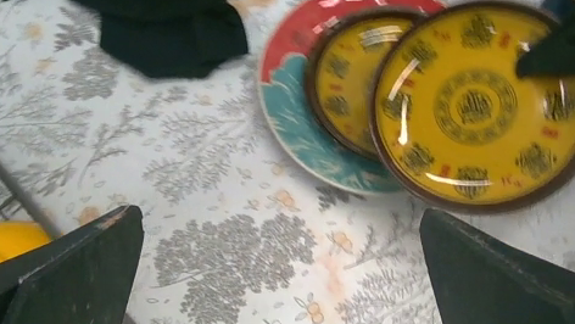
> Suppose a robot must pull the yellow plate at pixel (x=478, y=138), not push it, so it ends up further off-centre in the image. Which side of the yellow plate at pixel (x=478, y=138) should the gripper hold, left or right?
Right
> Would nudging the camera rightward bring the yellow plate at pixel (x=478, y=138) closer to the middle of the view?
Yes
